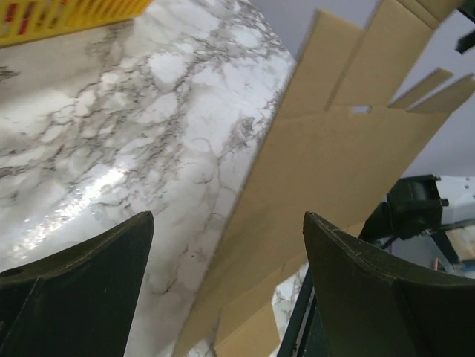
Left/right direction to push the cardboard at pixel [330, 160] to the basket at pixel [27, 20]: left.
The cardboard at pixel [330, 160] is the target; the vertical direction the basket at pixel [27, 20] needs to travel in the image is down.
